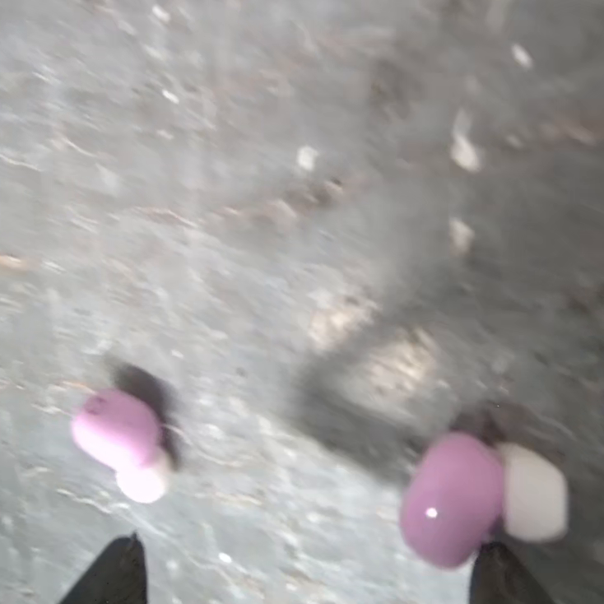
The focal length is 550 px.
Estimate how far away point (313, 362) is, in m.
0.111
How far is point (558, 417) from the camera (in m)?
0.090
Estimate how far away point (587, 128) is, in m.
0.079
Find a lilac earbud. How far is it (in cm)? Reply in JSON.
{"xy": [115, 426], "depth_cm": 12.9}
